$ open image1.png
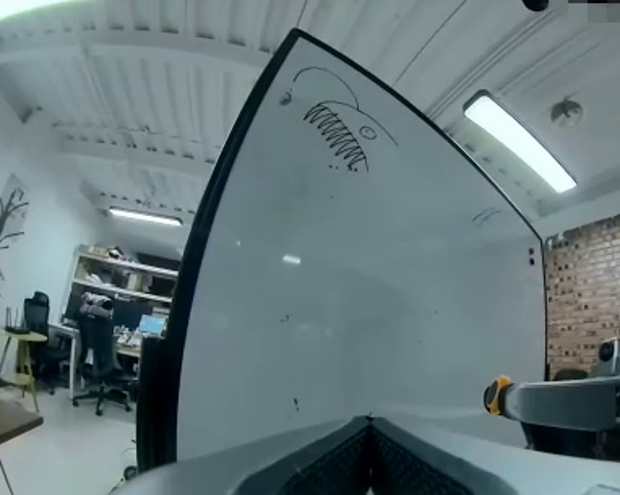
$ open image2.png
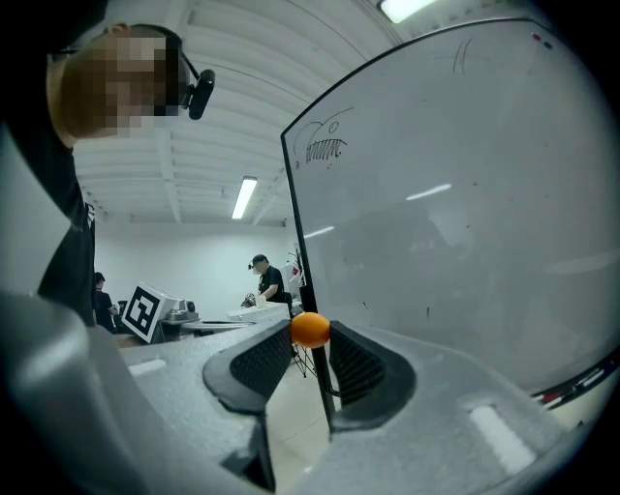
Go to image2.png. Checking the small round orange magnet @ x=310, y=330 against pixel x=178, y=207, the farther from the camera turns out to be pixel x=178, y=207.
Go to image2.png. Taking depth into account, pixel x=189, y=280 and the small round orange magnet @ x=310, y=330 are 3.328 m apart.
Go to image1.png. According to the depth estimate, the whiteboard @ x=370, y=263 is 0.358 m from the camera.
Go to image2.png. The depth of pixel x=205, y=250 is 2.705 m.
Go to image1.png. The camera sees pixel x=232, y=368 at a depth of 0.247 m.
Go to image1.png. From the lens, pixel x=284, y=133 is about 0.357 m away.
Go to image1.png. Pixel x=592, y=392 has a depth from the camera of 0.064 m.
